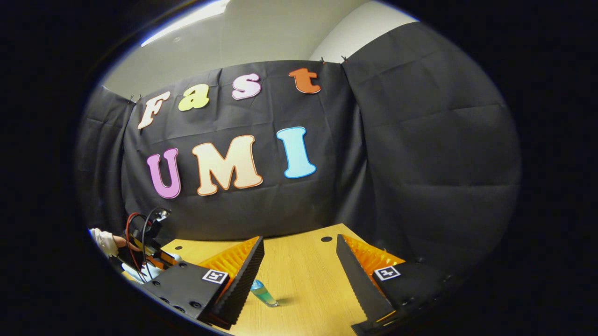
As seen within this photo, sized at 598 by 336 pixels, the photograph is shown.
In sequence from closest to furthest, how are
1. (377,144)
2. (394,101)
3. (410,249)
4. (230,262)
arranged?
(230,262), (410,249), (394,101), (377,144)

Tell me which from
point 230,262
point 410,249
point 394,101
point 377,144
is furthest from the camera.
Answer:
point 377,144

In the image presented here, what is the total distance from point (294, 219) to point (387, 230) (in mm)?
606

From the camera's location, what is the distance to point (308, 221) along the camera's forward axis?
0.800 m

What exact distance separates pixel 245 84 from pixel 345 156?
0.925 meters

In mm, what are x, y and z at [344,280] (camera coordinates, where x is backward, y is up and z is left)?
(-345, -386, -144)

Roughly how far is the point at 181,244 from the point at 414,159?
1.452 metres

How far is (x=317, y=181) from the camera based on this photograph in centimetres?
81.3

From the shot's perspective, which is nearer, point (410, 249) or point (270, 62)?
point (410, 249)

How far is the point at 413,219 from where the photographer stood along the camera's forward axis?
593 millimetres

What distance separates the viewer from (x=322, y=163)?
33.13 inches

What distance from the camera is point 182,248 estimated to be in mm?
585

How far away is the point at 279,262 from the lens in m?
0.513

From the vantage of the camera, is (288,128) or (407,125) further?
(288,128)

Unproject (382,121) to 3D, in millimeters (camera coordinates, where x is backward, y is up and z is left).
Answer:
(-790, 363, -524)

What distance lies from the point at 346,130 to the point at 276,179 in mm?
585

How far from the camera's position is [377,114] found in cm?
81.9

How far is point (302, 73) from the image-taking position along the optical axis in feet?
3.261

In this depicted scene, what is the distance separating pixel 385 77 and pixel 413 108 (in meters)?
0.334

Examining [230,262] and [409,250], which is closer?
[230,262]

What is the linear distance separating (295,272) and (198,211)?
0.636 meters

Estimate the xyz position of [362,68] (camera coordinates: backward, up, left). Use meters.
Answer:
(-0.836, 0.927, -0.506)

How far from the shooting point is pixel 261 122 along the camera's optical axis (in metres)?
0.849
